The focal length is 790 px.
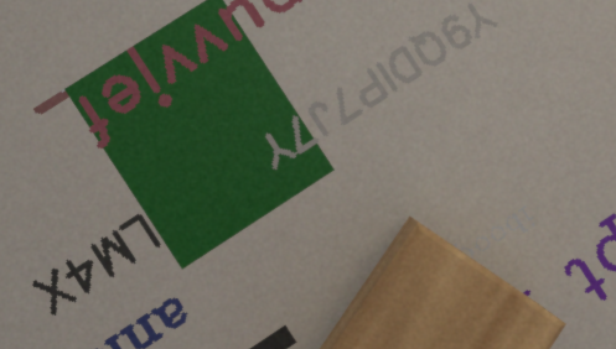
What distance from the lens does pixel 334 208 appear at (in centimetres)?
16.6

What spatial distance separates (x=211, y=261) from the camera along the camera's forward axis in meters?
0.168

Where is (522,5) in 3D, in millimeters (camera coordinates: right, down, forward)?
(45, -36, 163)

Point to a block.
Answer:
(417, 339)

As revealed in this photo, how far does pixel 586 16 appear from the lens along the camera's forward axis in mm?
163

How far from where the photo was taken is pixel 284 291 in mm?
167

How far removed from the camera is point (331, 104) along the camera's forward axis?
0.166 metres

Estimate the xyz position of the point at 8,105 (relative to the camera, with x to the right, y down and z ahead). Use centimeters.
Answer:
(-6.1, -1.4, 16.9)

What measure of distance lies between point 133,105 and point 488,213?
77 millimetres

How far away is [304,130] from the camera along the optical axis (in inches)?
6.55

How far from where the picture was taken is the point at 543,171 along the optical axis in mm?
164

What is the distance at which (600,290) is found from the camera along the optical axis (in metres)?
0.163
